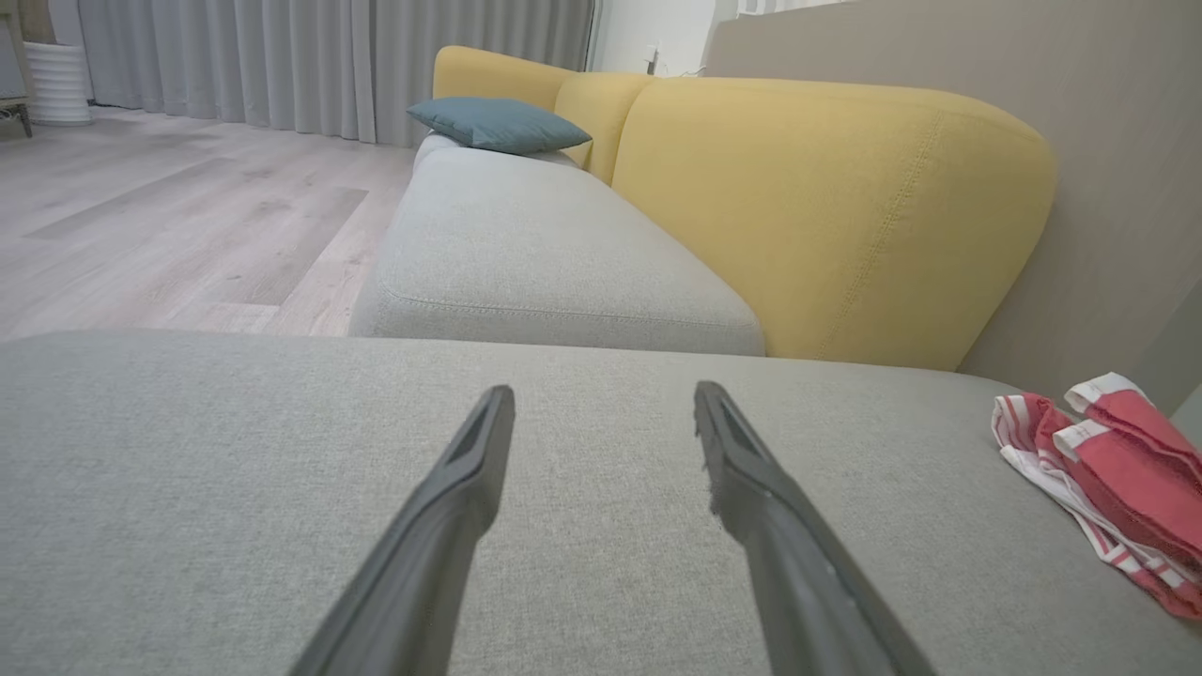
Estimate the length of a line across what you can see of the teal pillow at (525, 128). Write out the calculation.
Physical size ≈ 65.6 cm
Endpoints: (408, 110), (590, 138)
Apparent size = √((590 - 408)² + (138 - 110)²) = 184 px
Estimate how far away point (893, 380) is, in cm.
48.5
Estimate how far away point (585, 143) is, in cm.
175.7
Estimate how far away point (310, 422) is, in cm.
25.8
